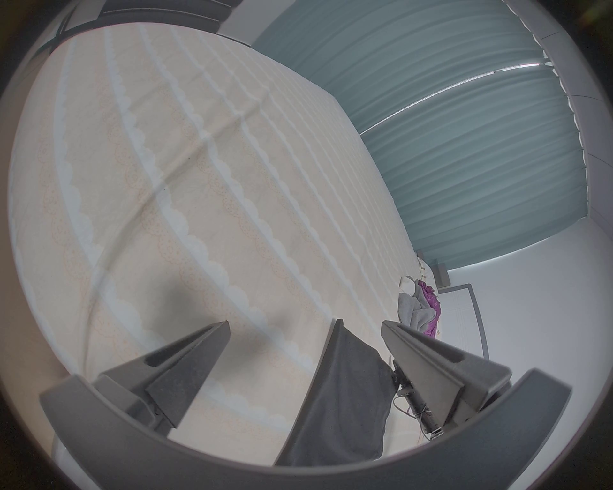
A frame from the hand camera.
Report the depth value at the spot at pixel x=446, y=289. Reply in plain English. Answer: Looking through the camera, the spot at pixel x=446, y=289 is about 132.8 centimeters away.
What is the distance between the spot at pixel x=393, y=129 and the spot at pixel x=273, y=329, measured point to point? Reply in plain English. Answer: A straight line from the spot at pixel x=393, y=129 to the spot at pixel x=273, y=329 would be 162.1 centimeters long.
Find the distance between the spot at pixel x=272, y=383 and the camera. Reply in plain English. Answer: Along the camera's viewing axis, the spot at pixel x=272, y=383 is 13.6 centimeters out.
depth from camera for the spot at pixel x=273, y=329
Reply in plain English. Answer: Measured from the camera, the spot at pixel x=273, y=329 is 16.0 centimeters away.
